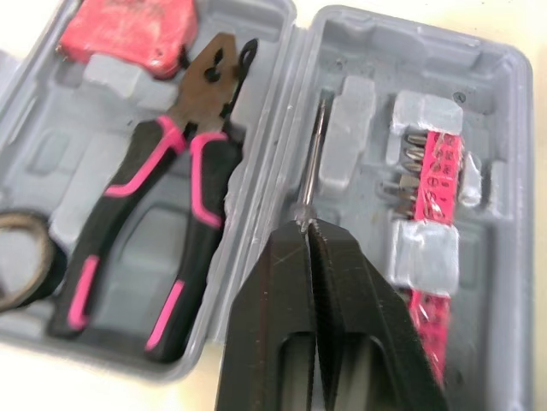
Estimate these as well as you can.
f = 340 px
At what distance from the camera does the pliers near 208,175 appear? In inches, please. It's about 5.9 inches away.
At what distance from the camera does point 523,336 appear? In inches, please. It's about 5.4 inches away.
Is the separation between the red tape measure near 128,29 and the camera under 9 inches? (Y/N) Y
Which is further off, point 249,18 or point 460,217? That would be point 249,18.
